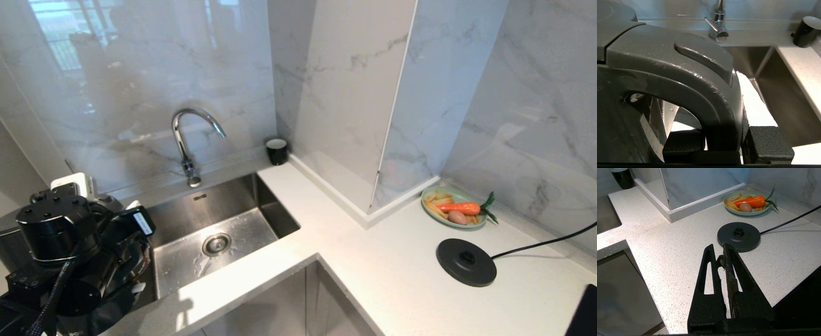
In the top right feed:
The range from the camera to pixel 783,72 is 58.0 cm.
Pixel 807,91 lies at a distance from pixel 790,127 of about 16.1 cm.
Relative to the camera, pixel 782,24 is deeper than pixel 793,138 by 8.4 cm.
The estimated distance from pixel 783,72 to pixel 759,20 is 22.8 cm.
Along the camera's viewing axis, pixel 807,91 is 49.1 cm out.
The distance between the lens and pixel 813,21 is 55.8 cm.
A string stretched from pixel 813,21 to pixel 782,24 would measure 10.8 cm.
